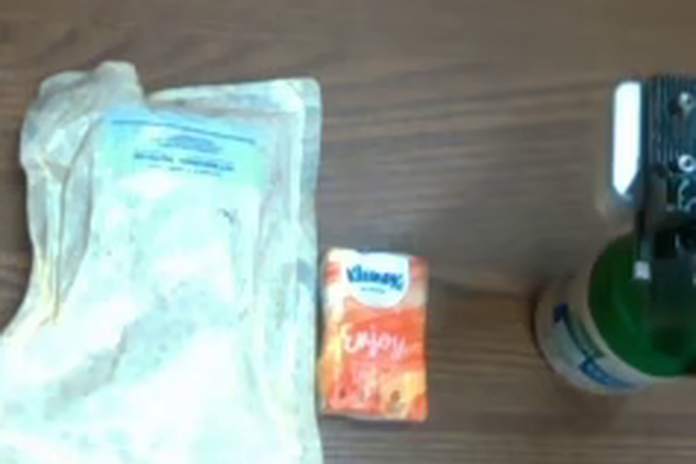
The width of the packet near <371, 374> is 1.9in.
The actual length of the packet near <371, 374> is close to 2.9in.
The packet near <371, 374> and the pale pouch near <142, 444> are 4.2in apart.
